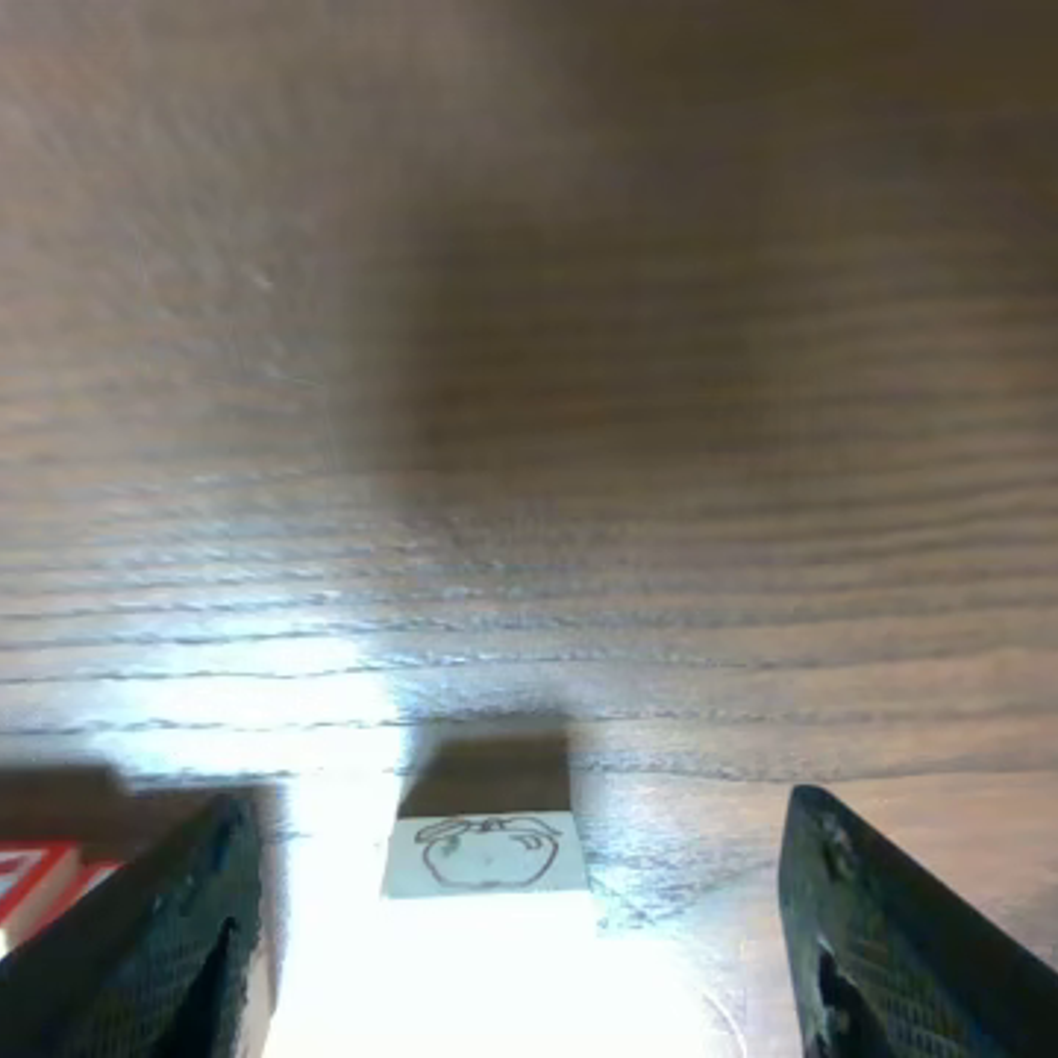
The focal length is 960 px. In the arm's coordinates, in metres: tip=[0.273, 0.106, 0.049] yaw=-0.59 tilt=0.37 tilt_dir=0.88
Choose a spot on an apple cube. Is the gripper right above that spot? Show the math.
Apple cube: pixel (489, 853)
Going straight down, the gripper lands at: (488, 713)
Offset right in the picture ≈ 0.000 m
Offset up in the picture ≈ -0.018 m
Picture right, in the arm's axes = (cos(yaw), sin(yaw)) = (cos(-0.59), sin(-0.59)) = (0.831, -0.556)
Picture up, in the arm's axes = (-sin(yaw), cos(yaw)) = (0.556, 0.831)
Move = offset right * picture right + offset up * picture up = 0.000 * (0.831, -0.556) + (-0.018) * (0.556, 0.831) = (-0.010, -0.015) m
Target = tip + move = (0.273, 0.106) + (-0.010, -0.015) = (0.263, 0.091) m
Distance to move = sqrt((-0.010)^2 + (-0.015)^2) = 0.018 m
Lined up (within 0.02 m)? 0.018 < 0.02, so yes
